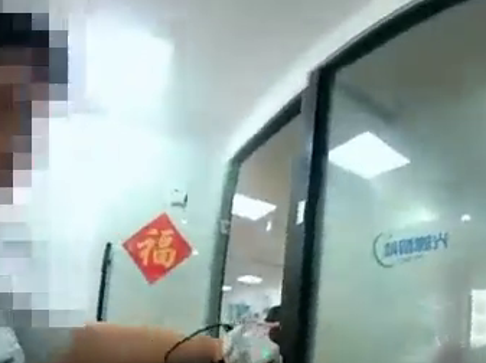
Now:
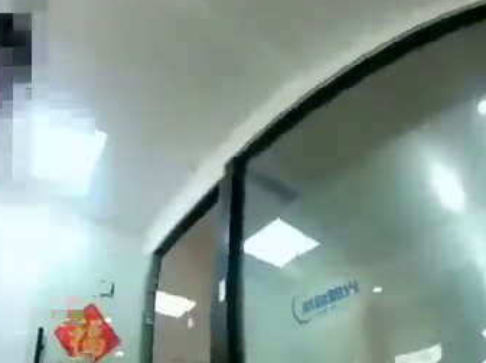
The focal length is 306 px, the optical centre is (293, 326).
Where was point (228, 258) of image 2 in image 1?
[309, 178]
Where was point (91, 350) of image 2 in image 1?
[161, 261]
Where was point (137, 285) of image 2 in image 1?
[212, 195]
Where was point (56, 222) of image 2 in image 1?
[125, 134]
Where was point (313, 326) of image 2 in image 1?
[395, 272]
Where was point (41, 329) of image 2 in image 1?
[109, 244]
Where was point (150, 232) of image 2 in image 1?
[228, 140]
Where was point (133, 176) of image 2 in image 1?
[206, 84]
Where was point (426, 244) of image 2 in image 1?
out of view
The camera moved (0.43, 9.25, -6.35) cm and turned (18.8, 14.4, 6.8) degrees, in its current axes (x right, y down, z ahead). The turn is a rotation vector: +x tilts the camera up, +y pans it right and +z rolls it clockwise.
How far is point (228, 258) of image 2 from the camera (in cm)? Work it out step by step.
In image 1: (309, 178)
Lens distortion: too large to triangulate
Depth: about 121.1 cm
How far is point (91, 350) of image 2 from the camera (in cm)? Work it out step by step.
In image 1: (161, 261)
Lens distortion: too large to triangulate
Depth: about 151.4 cm
